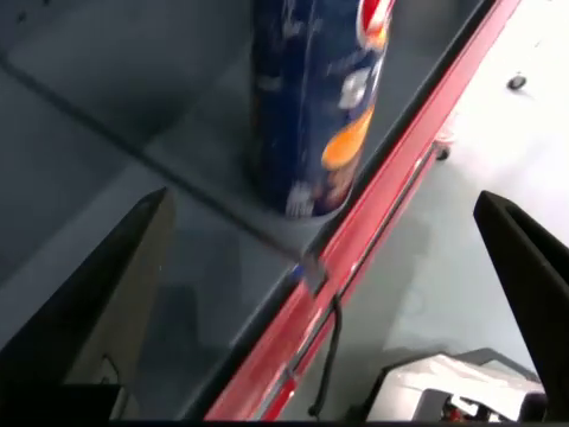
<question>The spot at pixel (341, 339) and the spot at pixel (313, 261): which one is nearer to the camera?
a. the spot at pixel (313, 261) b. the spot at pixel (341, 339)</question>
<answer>a.</answer>
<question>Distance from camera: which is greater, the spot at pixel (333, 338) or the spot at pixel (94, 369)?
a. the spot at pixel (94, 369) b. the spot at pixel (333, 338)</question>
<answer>b.</answer>
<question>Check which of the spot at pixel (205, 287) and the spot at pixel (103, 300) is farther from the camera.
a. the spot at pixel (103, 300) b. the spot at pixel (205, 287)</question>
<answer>b.</answer>
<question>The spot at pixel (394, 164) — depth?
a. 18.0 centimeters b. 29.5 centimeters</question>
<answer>b.</answer>
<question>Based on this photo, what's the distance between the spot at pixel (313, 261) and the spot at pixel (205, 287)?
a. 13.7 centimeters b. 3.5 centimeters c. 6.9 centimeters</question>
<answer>c.</answer>
